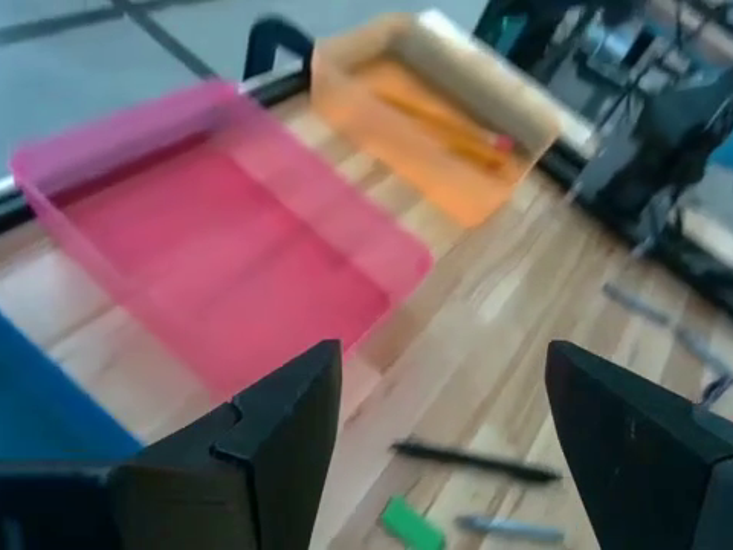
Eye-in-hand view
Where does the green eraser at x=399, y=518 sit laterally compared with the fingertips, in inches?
0.7 in left.

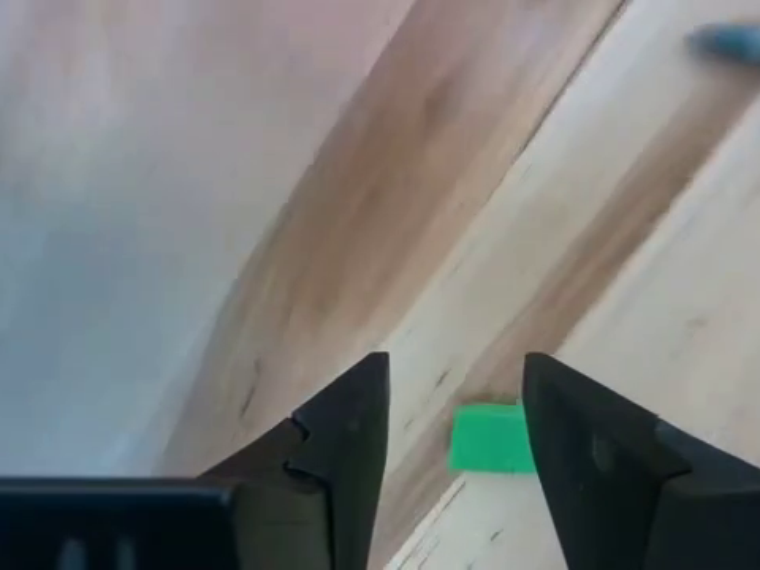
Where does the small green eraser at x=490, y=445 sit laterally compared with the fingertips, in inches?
0.4 in right.

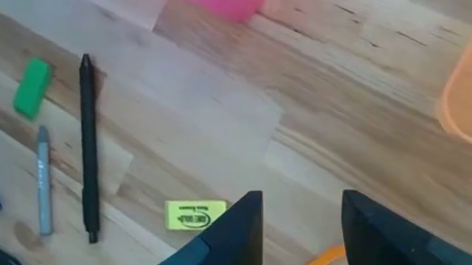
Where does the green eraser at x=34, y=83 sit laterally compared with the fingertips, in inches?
8.0 in left.

